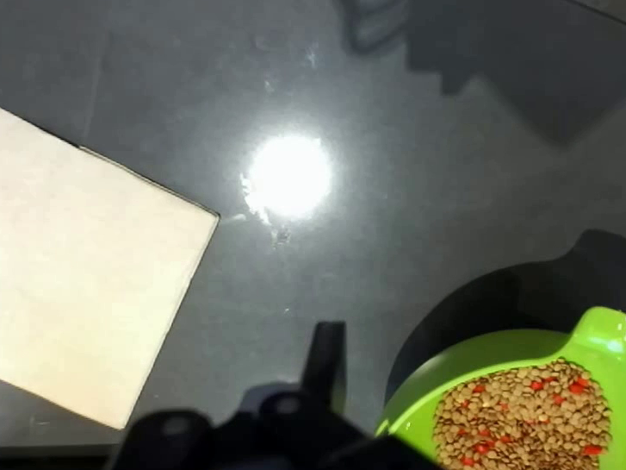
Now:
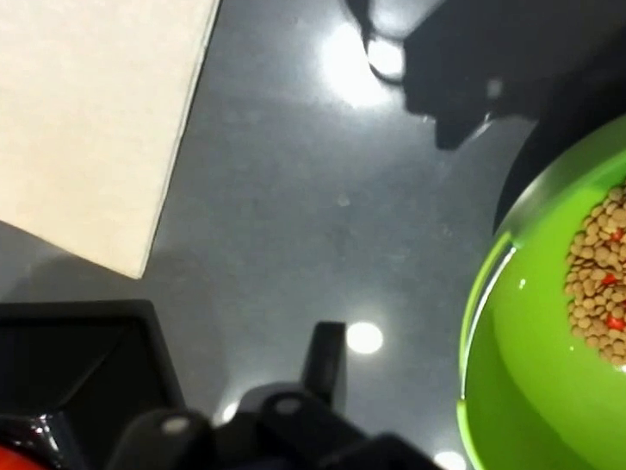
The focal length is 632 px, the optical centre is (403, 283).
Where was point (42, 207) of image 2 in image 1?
[52, 377]
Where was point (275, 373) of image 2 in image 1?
out of view
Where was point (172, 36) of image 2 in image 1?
[168, 271]
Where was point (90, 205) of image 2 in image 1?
[91, 376]
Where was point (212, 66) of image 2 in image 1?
[194, 289]
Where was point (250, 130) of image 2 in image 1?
[217, 330]
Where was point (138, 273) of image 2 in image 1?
[121, 425]
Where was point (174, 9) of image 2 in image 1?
[172, 255]
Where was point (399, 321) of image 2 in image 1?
hidden
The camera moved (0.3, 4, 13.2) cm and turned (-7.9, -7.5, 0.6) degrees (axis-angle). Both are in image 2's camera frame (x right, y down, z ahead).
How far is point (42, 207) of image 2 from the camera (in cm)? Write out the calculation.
Match in image 1: (52, 377)
Lens distortion: small
Without the rotation = (52, 377) rotated by (7.9, 7.5, -0.6) degrees = (157, 289)
Parallax in x = 157 − 42 = 115 px
Pixels from centre = 157 − 403 = -246 px
Depth = (focal length × move right − pixels from centre × move ahead) ÷ parallax = (632 × 0.3 − (-246) × 13.2) ÷ 115 = (189.6 − (-3247.2)) ÷ 115 = 3436.8 ÷ 115 = 29.9 cm
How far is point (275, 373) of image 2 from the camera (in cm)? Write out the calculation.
Match in image 1: out of view, so can't triangulate
Depth by eye ≈ 33.4 cm
